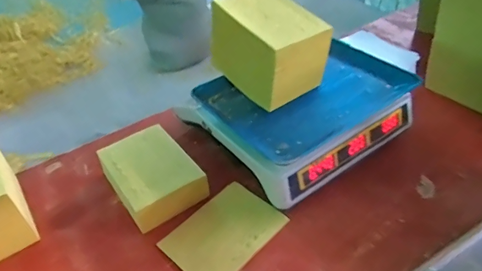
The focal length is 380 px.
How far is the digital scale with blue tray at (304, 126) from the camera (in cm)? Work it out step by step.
Endpoints: (259, 184), (418, 75)
Physical size ≈ 33.6 cm
Size in pixels = √((418 - 259)² + (184 - 75)²) = 193 px
Distance from the camera = focal length · physical size / size in pixels = 380 · 33.6 / 193 = 66.2 cm
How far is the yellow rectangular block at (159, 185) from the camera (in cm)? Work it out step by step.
Endpoints: (131, 134), (179, 213)
Physical size ≈ 14.7 cm
Size in pixels = √((179 - 131)² + (213 - 134)²) = 92 px
Distance from the camera = focal length · physical size / size in pixels = 380 · 14.7 / 92 = 60.7 cm
